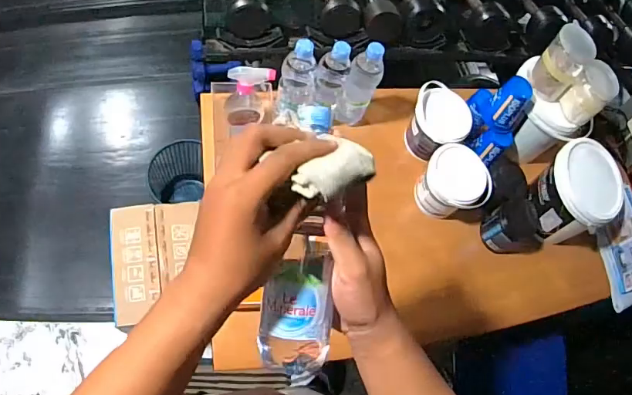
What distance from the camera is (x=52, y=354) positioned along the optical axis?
55.00 inches

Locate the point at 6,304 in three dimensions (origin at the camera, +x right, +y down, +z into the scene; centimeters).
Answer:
(-109.4, 42.1, 142.0)

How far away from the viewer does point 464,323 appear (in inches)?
37.56

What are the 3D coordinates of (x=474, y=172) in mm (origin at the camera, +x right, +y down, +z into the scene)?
(328, -45, 935)

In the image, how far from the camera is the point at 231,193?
336 mm

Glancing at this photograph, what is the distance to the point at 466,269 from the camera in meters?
0.978

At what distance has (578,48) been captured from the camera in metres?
0.821

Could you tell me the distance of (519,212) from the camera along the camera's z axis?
1.033m

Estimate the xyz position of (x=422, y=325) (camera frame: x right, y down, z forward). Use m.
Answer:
(0.222, 0.259, 0.928)

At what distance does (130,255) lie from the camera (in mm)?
1246

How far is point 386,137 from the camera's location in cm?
107.3

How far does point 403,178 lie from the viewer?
3.485 ft
